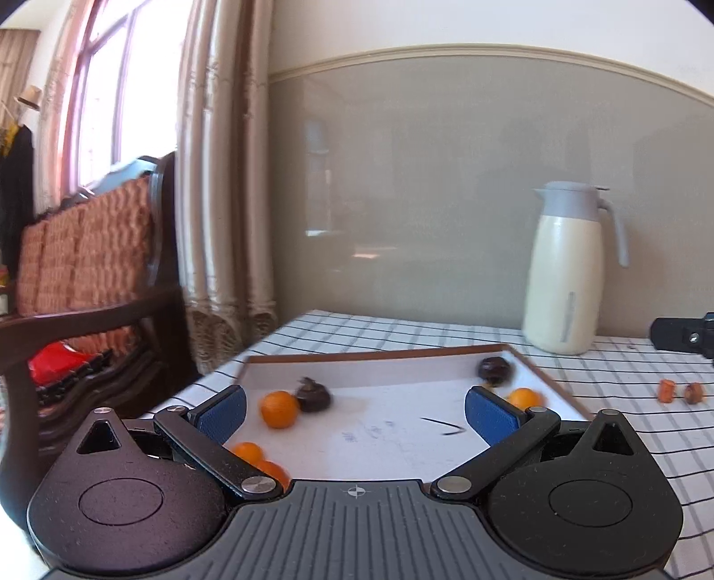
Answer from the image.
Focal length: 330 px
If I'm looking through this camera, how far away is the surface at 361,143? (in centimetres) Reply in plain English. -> About 62.3 centimetres from the camera.
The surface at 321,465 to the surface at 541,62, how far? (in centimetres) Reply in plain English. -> About 76.3 centimetres apart.
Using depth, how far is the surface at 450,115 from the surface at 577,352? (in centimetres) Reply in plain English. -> About 48.9 centimetres, straight-line.
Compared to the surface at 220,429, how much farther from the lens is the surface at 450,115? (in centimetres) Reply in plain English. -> Around 44.3 centimetres, I think.
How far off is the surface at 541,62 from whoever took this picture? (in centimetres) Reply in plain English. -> It's 45.0 centimetres away.
